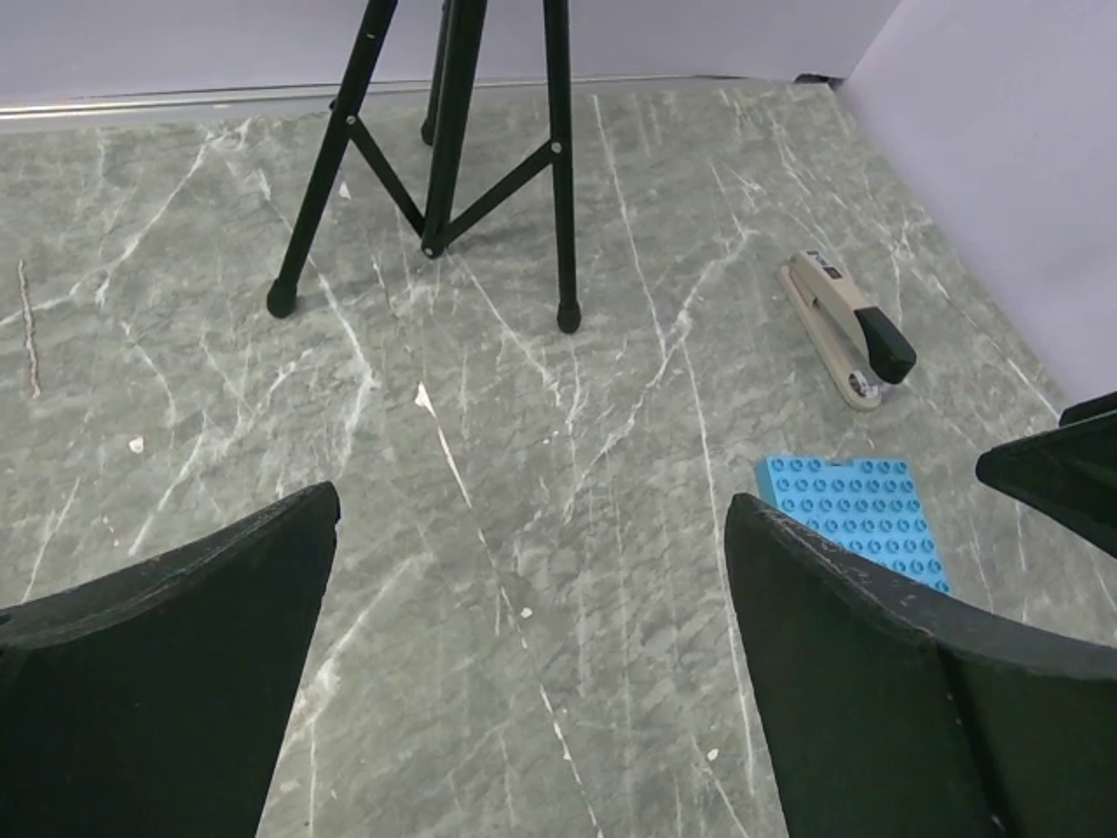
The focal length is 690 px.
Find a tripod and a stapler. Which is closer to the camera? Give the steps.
Tripod: pixel (444, 173), depth ~ 45.9 cm
Stapler: pixel (840, 318), depth ~ 57.7 cm
Compare the depths: 45.9 < 57.7
Answer: tripod
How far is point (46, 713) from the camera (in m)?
0.065
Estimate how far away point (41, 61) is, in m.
0.493
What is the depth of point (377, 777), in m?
0.364
